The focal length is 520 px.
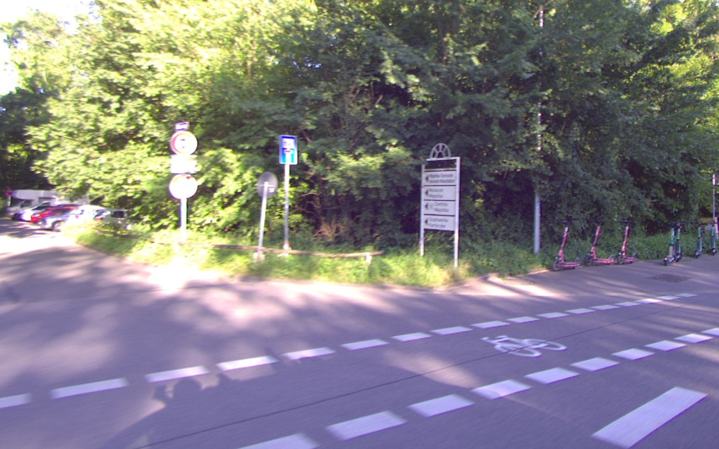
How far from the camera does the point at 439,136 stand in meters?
12.1

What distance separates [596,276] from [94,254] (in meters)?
14.3

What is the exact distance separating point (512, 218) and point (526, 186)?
152 centimetres

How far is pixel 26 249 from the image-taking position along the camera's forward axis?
1802 centimetres

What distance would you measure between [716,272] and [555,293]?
5.92 meters

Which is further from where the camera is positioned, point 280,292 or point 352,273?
point 352,273

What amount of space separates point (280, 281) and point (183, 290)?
207 cm

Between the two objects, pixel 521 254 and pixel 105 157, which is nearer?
pixel 521 254

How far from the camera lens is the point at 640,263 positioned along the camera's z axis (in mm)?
14014

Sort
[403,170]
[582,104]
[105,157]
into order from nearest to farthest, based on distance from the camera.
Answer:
[403,170] → [582,104] → [105,157]

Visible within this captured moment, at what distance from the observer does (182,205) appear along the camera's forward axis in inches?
622

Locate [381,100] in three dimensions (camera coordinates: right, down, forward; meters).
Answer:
(0.63, -3.34, 14.43)

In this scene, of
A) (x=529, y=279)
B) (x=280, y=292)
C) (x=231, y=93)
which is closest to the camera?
(x=280, y=292)

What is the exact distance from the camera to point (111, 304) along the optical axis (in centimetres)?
810

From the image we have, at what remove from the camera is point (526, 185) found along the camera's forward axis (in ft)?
49.9

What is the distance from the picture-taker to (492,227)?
530 inches

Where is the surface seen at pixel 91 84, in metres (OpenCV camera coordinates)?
(-9.23, -4.67, 18.13)

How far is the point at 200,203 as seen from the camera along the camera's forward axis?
14689 mm

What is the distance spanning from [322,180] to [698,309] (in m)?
9.68

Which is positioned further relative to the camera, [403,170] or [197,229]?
[197,229]

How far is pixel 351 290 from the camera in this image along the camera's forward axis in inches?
384

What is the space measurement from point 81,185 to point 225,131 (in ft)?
20.7

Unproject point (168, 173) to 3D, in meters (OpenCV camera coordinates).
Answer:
(-5.70, -1.47, 15.67)
